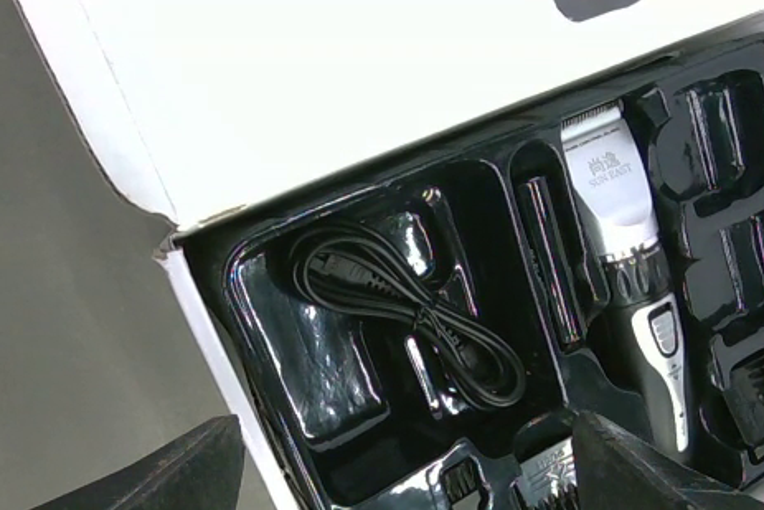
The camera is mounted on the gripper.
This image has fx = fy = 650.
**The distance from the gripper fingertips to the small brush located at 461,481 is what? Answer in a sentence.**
The gap is 9.6 centimeters.

